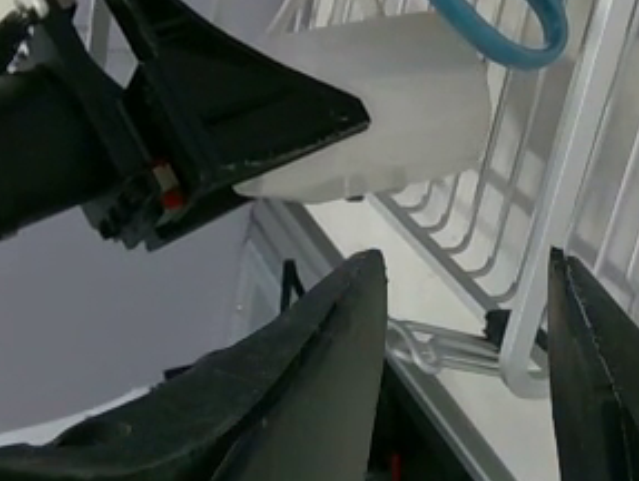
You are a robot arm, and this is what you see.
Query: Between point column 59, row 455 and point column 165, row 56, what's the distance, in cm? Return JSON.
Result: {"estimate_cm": 26.8}
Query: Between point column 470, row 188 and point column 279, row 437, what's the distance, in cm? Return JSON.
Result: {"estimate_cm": 44.1}
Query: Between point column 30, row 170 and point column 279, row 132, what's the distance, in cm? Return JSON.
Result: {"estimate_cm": 8.7}
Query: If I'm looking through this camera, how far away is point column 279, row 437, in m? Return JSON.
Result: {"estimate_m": 0.088}
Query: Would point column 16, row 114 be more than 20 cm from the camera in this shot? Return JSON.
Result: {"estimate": true}
